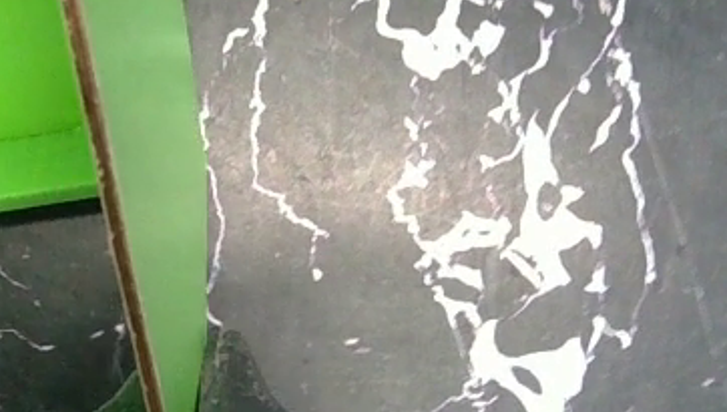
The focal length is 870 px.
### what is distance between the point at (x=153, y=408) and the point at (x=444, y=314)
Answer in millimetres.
approx 128 mm

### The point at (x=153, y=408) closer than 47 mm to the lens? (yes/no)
No

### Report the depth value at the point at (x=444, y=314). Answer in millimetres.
About 210 mm from the camera.

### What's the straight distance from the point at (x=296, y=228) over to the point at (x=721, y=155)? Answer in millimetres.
I get 105 mm.

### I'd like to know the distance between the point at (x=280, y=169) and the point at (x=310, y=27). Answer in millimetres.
I get 35 mm.

